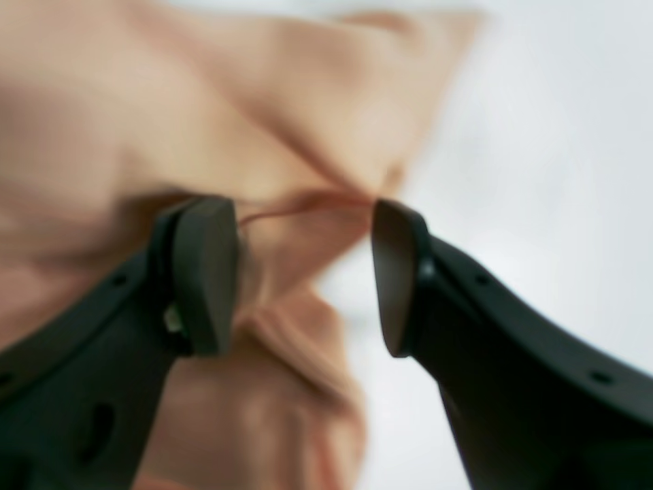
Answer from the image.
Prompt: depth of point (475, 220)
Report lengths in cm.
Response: Around 17.4 cm.

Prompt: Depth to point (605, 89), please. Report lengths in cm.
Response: Maybe 17.7 cm.

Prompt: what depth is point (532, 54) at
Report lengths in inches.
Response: It's about 6.7 in away.

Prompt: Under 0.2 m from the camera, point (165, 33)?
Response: yes

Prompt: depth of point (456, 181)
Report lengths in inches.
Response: About 6.7 in.

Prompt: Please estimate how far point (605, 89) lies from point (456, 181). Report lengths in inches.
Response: About 3.2 in apart.

